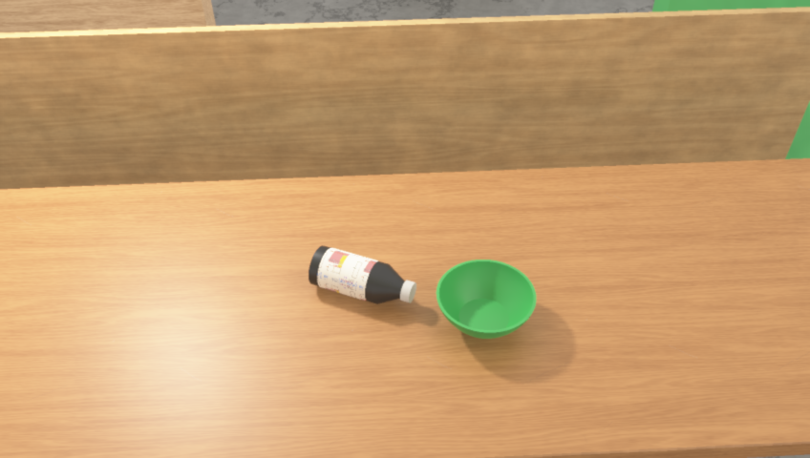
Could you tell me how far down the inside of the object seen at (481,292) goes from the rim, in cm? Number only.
5
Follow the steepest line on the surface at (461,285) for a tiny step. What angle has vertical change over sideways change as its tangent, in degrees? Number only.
55
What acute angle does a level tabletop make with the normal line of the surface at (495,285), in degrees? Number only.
37
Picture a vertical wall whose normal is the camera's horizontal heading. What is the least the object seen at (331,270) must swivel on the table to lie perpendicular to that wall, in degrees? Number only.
67
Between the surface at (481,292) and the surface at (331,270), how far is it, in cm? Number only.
22
